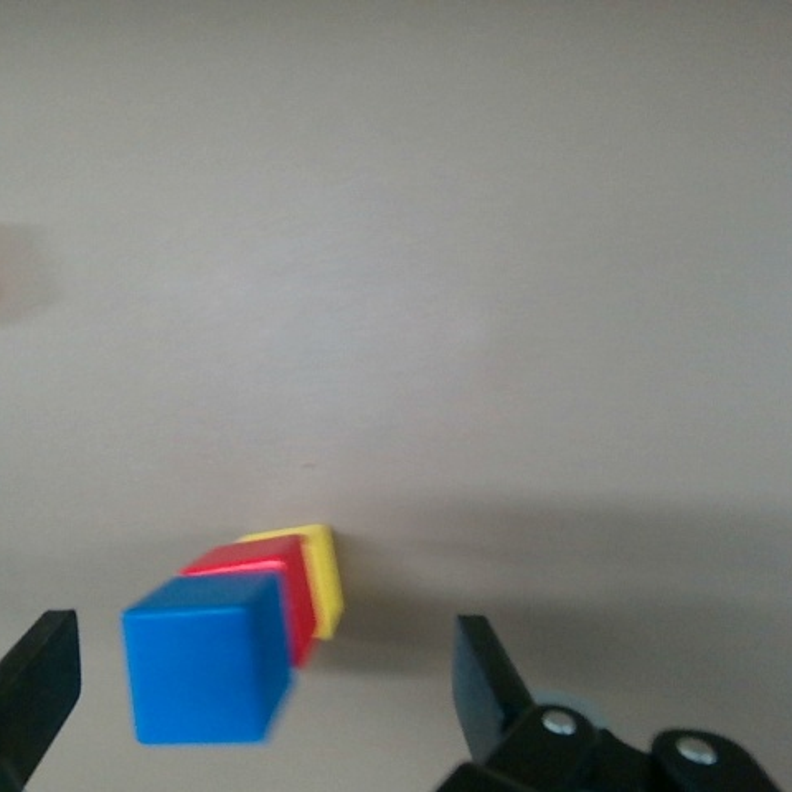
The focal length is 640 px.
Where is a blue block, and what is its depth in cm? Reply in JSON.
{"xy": [207, 652], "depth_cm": 22.1}
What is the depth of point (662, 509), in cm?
33.5
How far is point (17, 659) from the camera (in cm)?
12.6
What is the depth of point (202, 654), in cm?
22.2
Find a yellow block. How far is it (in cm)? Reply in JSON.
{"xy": [317, 545], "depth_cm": 35.0}
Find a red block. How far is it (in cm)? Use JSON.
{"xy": [281, 553], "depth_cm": 28.1}
